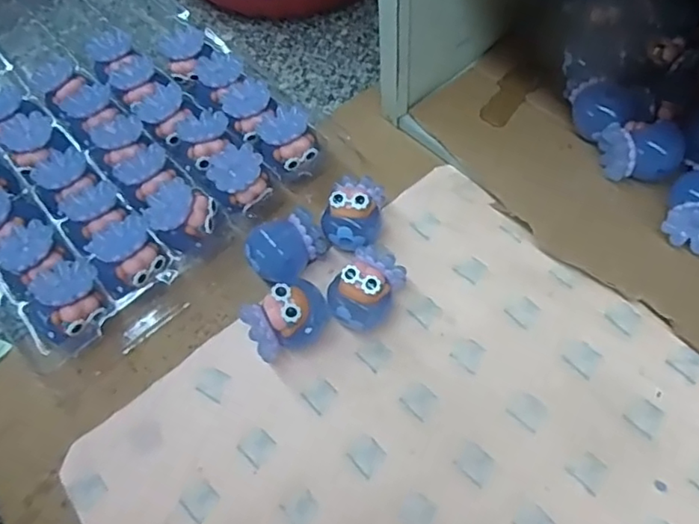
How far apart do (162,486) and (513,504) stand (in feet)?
0.647

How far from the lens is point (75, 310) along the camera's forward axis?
1.197 ft

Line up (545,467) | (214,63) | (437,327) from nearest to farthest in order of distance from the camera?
(545,467) → (437,327) → (214,63)

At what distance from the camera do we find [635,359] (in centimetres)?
35.8

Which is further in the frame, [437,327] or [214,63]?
[214,63]

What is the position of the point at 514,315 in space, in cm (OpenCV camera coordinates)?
(10.7, 3.4, 38.0)

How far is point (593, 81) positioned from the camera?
407 millimetres

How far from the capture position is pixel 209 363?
38.0 cm

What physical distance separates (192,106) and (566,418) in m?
0.351

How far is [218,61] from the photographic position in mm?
461

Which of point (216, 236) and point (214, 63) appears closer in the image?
point (216, 236)

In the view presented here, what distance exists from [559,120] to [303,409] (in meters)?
0.280

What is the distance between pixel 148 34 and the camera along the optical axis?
54.3 centimetres

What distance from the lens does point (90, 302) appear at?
0.372m

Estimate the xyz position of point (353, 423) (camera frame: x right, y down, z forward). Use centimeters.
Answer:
(0.3, 9.5, 35.6)

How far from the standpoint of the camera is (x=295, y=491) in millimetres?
342

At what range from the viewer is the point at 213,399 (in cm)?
37.1

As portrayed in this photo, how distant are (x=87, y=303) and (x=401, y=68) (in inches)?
10.37

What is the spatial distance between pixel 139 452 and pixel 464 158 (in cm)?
28.9

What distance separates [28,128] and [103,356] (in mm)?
183

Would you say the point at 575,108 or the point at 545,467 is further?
the point at 575,108

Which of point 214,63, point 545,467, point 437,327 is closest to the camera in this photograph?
point 545,467

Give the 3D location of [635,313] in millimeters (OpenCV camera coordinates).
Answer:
(179, 31, 367)
